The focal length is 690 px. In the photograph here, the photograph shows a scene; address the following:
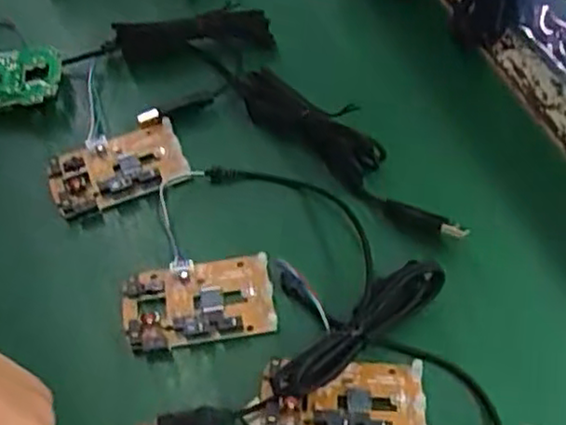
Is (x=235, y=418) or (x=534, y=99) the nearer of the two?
(x=235, y=418)

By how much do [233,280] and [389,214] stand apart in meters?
0.097

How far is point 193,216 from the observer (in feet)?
1.372

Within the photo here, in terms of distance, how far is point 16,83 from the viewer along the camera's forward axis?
1.421ft

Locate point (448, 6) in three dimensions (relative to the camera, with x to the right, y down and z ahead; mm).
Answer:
(115, -144, 484)

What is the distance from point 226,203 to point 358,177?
3.16 inches

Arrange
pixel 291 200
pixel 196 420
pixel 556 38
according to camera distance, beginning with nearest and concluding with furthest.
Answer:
pixel 196 420 < pixel 291 200 < pixel 556 38

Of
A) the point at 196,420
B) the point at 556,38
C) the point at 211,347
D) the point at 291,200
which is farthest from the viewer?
the point at 556,38

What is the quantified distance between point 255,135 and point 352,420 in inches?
7.69

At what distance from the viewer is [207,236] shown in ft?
1.372

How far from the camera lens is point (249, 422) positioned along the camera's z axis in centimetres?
33.3

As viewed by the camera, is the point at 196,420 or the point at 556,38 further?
the point at 556,38

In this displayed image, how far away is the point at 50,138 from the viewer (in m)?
0.445

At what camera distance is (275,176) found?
16.25 inches

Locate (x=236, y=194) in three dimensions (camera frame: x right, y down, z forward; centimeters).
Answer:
(-2.8, -1.1, 41.3)

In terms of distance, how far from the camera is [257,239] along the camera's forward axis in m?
0.413

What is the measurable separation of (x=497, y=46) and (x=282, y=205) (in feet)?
0.614

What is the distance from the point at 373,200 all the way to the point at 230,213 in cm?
8.6

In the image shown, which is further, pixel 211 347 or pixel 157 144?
pixel 157 144

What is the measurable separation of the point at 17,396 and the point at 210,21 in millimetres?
283

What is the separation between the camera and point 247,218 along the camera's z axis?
413mm

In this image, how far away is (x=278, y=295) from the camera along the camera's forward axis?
1.232 ft

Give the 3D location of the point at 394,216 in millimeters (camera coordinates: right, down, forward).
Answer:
(63, 2, 394)
